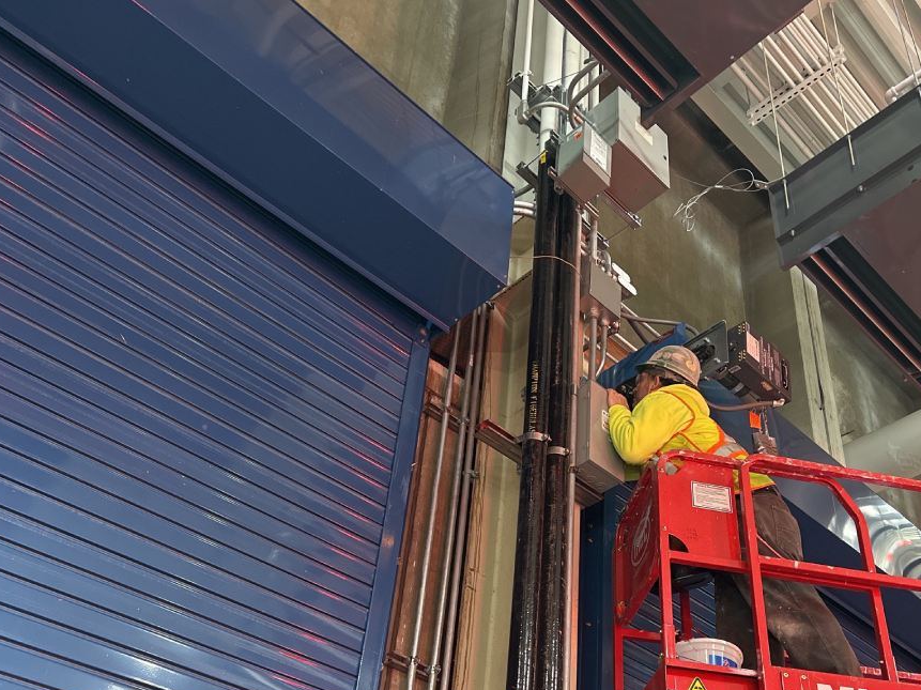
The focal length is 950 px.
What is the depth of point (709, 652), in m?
4.422
